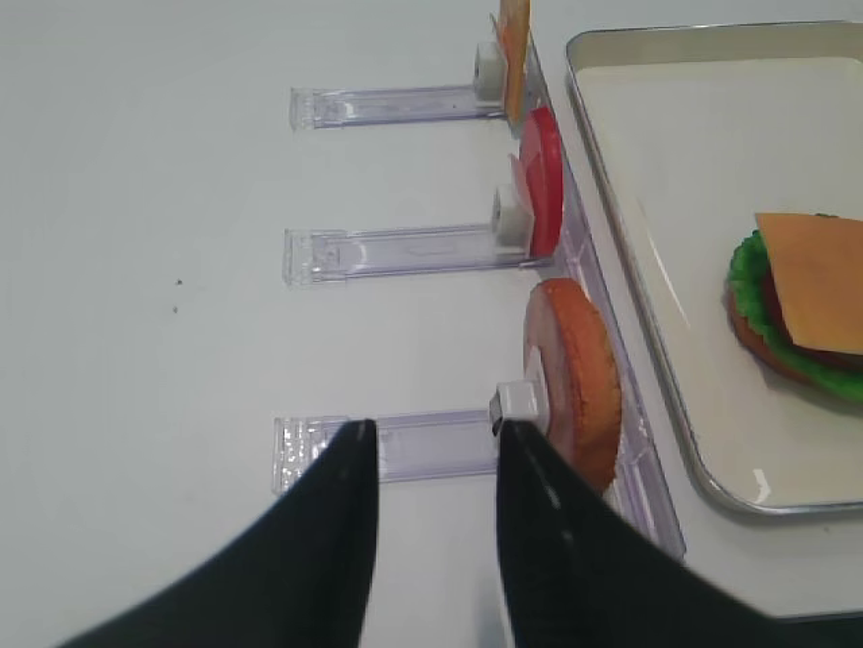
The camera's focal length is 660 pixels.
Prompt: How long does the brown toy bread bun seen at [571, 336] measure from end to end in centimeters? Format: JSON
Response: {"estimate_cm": 8.6}

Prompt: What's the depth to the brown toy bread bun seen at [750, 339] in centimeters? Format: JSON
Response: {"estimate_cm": 35.5}

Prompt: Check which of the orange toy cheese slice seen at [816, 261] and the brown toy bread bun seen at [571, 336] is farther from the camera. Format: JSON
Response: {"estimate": "orange toy cheese slice"}

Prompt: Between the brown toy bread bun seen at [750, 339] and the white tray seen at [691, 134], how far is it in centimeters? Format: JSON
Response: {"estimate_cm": 17.5}

